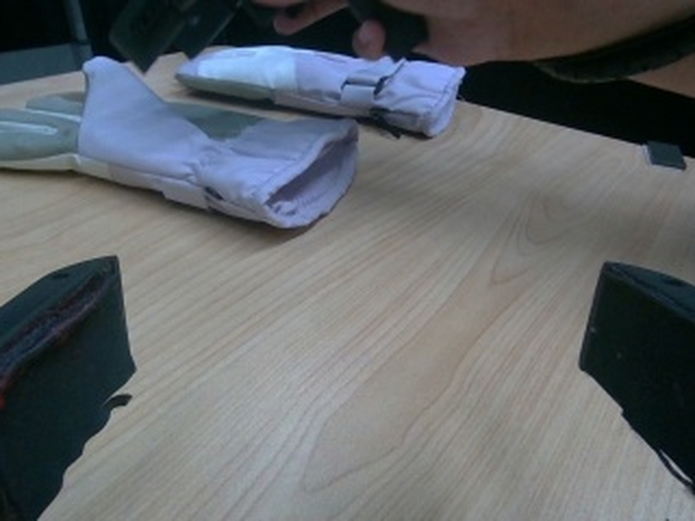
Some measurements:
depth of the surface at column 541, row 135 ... 380 mm.
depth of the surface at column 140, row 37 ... 220 mm.
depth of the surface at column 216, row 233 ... 238 mm.
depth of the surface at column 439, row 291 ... 214 mm.
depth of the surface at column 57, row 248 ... 217 mm.
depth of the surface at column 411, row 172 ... 313 mm.
